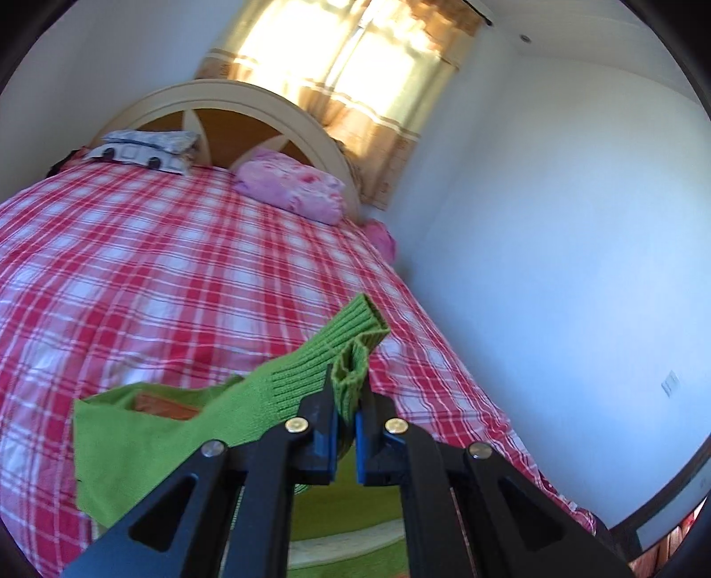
Q1. Looking at this photo, is pixel 175,222 or pixel 157,333 farther from where the picture was taken?
A1. pixel 175,222

Q2. How far from pixel 524,266 is pixel 345,483? Give it in centimetres. Digits only.
A2. 150.6

Q3. If I drew a straight line from pixel 201,224 to pixel 367,233, how long would it be? Give it in centimetres. Digits only.
A3. 111.5

Q4. Which is farther out, pixel 141,244 or pixel 345,483?
A4. pixel 141,244

Q5. Estimate the distance between the camera and pixel 524,266. Give it in centimetres. Digits only.
A5. 130.5

Q6. Of pixel 201,224 and pixel 367,233, which has the smaller depth?
A6. pixel 201,224

Q7. Using depth, how far is pixel 157,333 from pixel 175,222? Give it in centimetres. Digits only.
A7. 43.9

